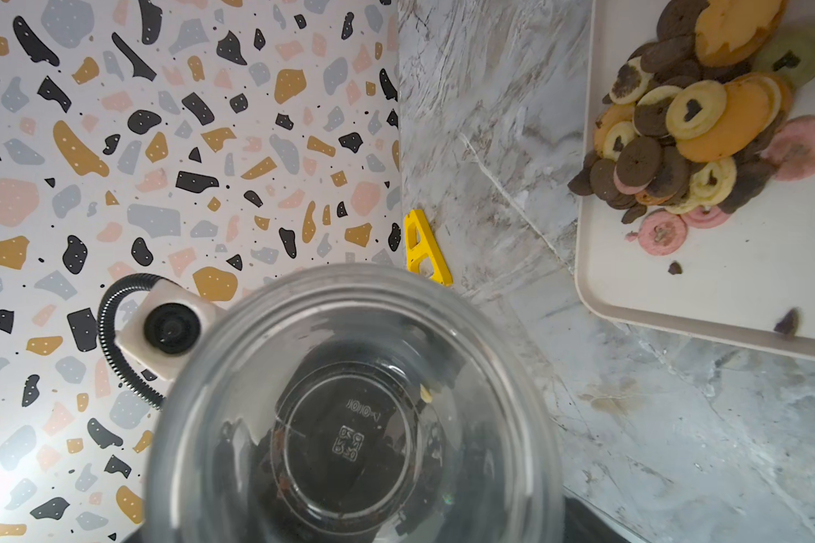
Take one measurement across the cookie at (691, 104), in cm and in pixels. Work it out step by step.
True size ≈ 3.0 cm
Opposite edges: (679, 92), (713, 126)
Apparent size = √((713 − 679)² + (126 − 92)²) = 48 px
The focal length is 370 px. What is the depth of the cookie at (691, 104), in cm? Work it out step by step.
Distance = focal length × true size / apparent size = 370 × 3.0 / 48 = 23.1 cm
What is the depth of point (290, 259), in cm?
64.4
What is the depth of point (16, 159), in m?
0.482
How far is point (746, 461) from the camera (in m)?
0.251
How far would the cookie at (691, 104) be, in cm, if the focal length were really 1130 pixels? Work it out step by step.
Distance = focal length × true size / apparent size = 1130 × 3.0 / 48 = 70.6 cm
